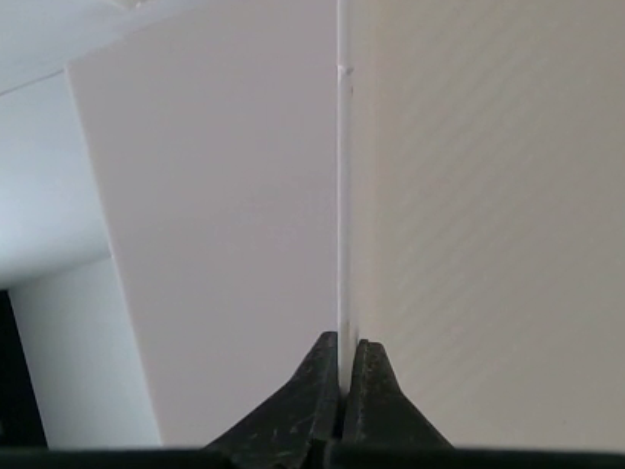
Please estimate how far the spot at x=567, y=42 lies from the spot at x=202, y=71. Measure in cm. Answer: 47.4 cm
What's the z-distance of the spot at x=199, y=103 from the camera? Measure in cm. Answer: 63.1 cm
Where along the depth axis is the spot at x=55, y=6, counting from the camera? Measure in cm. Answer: 59.3 cm
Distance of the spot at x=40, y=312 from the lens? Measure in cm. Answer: 225.7 cm
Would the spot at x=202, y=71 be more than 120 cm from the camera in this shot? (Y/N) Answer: N
